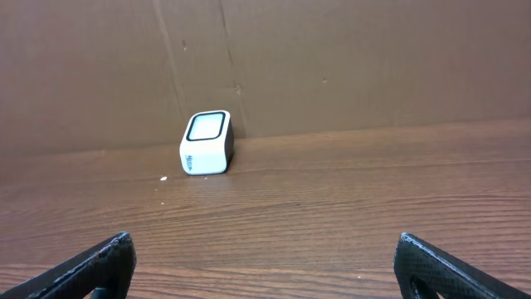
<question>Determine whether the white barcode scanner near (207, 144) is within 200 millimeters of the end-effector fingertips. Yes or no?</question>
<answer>no</answer>
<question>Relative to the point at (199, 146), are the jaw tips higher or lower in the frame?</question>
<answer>lower</answer>
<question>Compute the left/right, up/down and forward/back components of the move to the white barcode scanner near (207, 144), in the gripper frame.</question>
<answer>left: 105 millimeters, down: 130 millimeters, forward: 387 millimeters</answer>
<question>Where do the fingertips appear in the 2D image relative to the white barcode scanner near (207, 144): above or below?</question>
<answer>below</answer>
